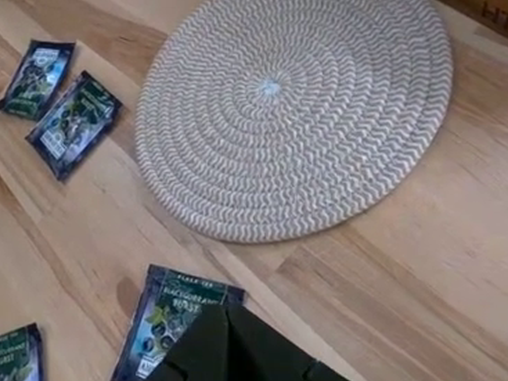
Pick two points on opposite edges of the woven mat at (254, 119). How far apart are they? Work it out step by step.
True size: about 19.9 cm
Edges: (134, 119), (443, 119)
Size in the image = 443 - 134 = 309 px
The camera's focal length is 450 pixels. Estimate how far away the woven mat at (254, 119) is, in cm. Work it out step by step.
Depth = focal length * true size / size in the image = 450 * 19.9 / 309 = 29.0 cm
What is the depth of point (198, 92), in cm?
31.1
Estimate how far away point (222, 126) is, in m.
0.290
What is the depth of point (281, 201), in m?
0.253
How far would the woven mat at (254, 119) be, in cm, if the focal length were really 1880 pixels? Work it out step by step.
Depth = focal length * true size / size in the image = 1880 * 19.9 / 309 = 121.1 cm
